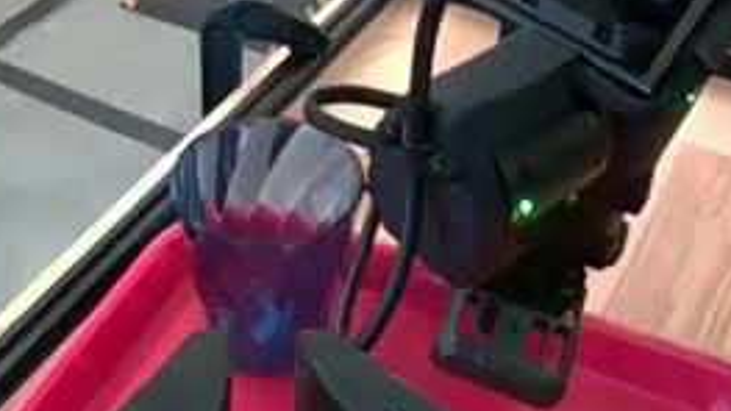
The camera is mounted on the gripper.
Need depth of the spot at 529,334 from the camera. [cm] A rough figure will do.
40 cm

Which is more close to camera, the spot at 129,93 or the spot at 726,345?
the spot at 726,345

Estimate depth: the spot at 671,254. [cm] A rough figure will do.
57 cm

Distance, the spot at 529,334 to the spot at 157,290? [cm] A rough figure will do.
20 cm

Tell me which of the spot at 696,259 and the spot at 157,290 is more distant from the lens.
the spot at 696,259

Guess how far the spot at 40,329 is from the lens. [cm] A rough figure will do.
47 cm

